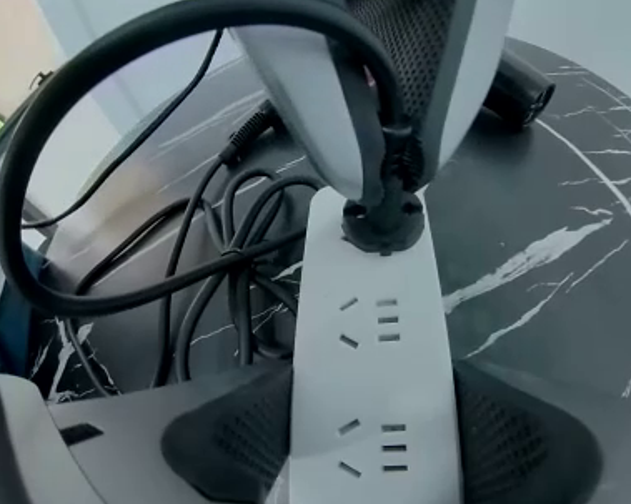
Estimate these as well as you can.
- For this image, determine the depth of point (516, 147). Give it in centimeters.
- Around 13.7 centimeters.
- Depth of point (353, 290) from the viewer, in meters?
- The camera is 0.098 meters from point (353, 290).
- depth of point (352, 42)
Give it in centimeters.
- Depth: 4.2 centimeters.
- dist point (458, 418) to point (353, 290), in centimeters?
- That's roughly 6.0 centimeters.
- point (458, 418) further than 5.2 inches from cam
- no
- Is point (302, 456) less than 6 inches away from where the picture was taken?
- yes
